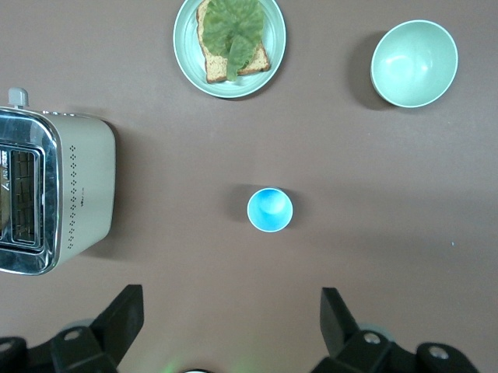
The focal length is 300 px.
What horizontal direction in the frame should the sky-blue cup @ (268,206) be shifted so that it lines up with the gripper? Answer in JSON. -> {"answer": "left"}
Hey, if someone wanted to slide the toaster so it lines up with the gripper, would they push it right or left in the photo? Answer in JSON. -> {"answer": "right"}
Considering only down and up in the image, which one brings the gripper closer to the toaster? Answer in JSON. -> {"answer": "up"}
